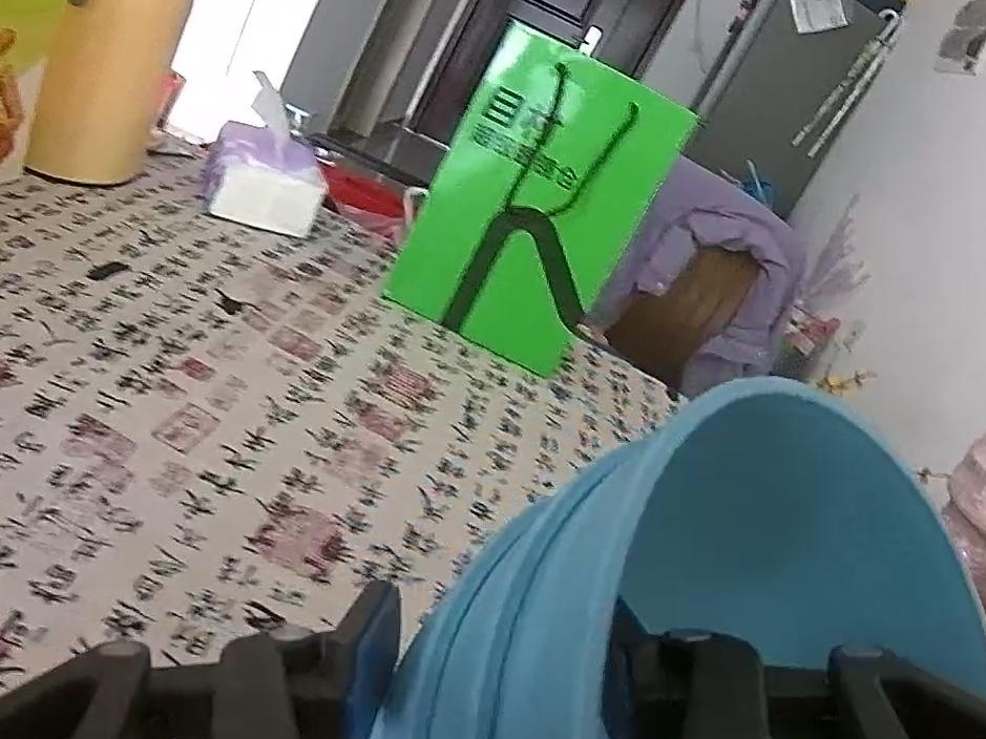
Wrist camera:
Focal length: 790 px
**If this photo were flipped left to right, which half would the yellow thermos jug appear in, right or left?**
right

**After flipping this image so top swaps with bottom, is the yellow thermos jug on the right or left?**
left

